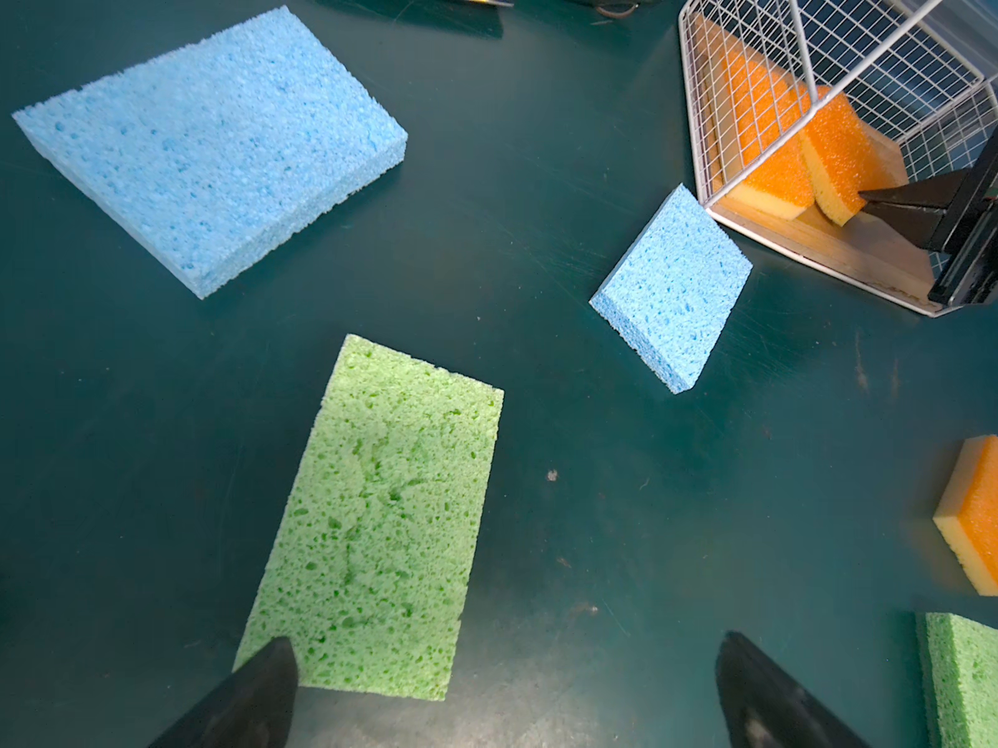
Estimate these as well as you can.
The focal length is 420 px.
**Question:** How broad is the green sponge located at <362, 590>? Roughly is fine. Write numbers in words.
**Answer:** Seven centimetres

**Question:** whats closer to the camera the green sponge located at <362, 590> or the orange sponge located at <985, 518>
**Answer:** The green sponge

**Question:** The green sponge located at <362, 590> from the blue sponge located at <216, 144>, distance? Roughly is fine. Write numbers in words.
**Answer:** Seventeen centimetres

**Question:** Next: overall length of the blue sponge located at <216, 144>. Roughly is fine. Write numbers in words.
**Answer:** Twelve centimetres

